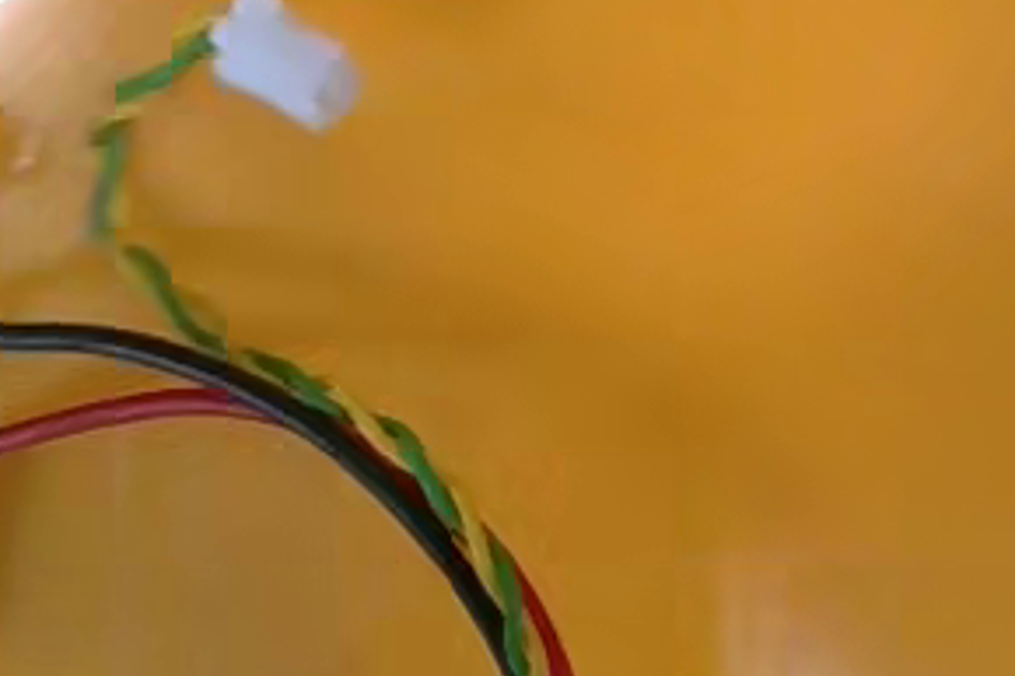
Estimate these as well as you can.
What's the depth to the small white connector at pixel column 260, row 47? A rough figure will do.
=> 9 cm from the camera.
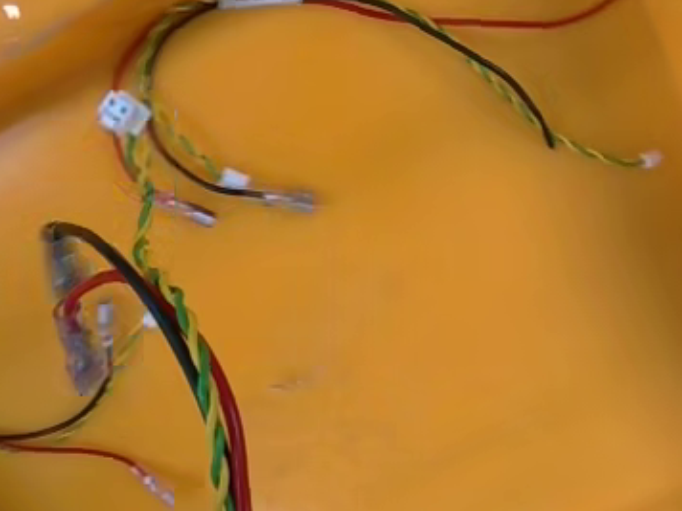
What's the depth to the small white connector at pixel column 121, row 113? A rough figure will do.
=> 23 cm from the camera.
